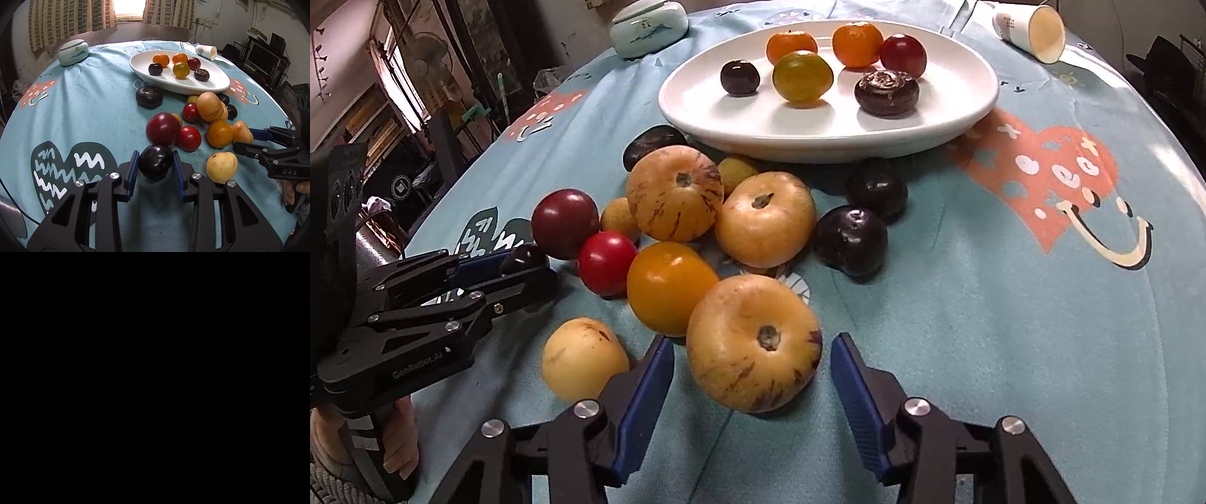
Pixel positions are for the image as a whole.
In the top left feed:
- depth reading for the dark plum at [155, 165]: 3.9 inches.
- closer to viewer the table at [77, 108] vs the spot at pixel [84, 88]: The table at [77, 108].
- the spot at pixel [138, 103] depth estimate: 7.7 inches.
